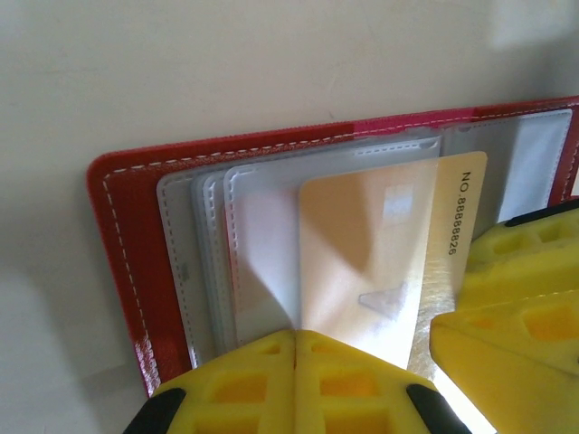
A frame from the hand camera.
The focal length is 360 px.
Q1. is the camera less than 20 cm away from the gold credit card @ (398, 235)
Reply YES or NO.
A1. YES.

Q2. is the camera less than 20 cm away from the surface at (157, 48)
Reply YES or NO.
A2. YES.

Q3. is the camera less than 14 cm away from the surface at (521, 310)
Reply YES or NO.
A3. YES.

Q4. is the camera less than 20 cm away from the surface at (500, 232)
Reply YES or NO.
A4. YES.

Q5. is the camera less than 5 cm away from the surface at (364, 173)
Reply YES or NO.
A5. NO.

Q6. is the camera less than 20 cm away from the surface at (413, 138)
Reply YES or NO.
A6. YES.

